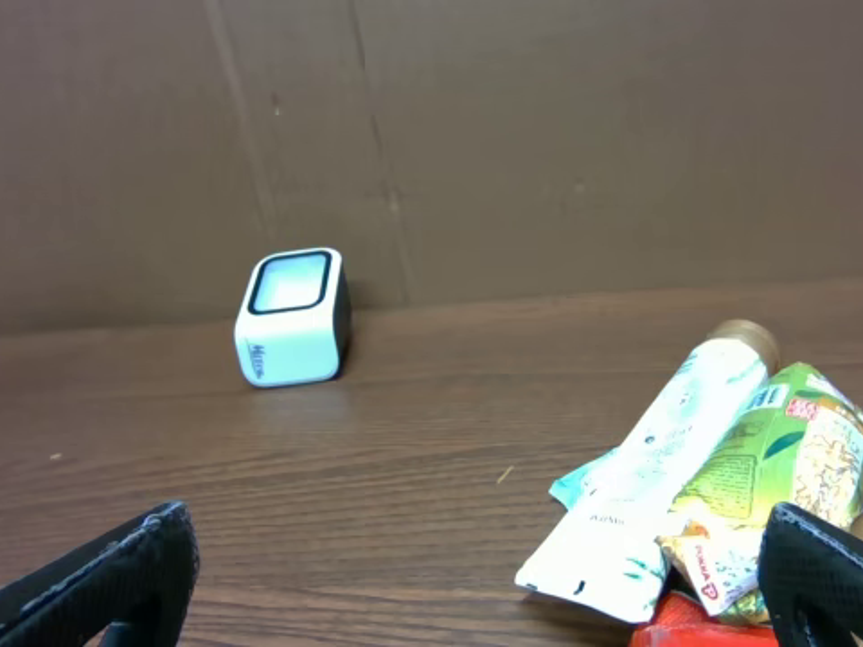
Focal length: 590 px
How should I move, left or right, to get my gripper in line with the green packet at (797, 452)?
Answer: Right.
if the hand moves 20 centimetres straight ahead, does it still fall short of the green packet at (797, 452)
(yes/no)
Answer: No.
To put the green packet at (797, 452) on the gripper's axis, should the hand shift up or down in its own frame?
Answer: Down.
